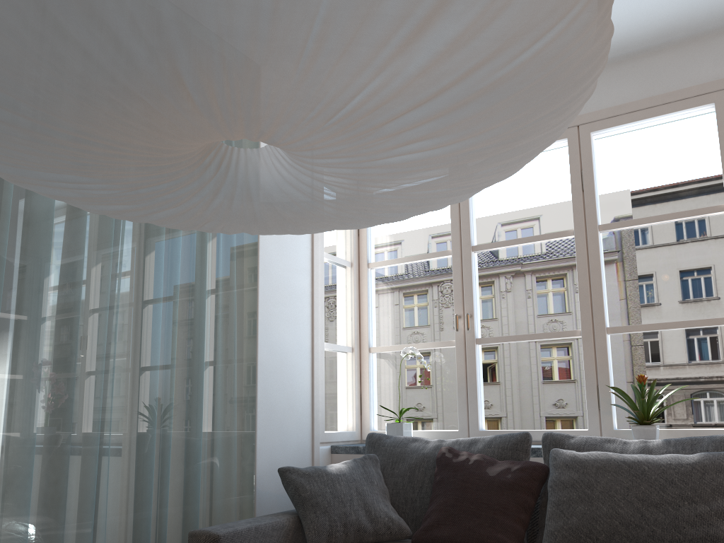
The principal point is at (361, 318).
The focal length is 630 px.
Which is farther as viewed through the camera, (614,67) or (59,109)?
(614,67)

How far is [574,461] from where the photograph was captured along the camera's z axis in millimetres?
2395

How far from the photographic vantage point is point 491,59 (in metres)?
0.98

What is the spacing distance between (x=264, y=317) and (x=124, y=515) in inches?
45.3

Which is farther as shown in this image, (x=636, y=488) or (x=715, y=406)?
(x=715, y=406)

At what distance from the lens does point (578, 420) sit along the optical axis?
5638 cm

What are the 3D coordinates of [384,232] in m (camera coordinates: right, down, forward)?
(1.15, -4.44, 32.21)

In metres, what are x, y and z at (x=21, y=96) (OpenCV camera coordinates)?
(-0.54, -0.35, 1.00)

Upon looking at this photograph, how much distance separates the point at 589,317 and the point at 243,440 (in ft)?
5.94

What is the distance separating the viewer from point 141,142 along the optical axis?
1142 millimetres

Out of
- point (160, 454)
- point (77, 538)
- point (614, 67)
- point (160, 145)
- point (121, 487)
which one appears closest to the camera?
point (160, 145)

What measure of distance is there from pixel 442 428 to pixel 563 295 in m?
17.7

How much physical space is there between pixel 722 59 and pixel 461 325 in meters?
1.81

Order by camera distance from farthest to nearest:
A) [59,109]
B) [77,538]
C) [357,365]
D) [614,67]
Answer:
[357,365] > [614,67] > [77,538] > [59,109]

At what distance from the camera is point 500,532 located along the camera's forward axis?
235 cm

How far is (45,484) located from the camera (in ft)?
6.80

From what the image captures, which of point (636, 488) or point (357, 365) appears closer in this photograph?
point (636, 488)

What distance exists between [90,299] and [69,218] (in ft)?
0.98

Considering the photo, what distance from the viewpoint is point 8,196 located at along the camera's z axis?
6.77 ft

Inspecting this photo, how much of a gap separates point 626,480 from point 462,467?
64 centimetres

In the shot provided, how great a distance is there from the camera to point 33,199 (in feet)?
7.00

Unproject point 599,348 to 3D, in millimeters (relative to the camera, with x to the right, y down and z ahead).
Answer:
(1184, 151, 3113)

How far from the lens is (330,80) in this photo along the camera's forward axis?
0.96m
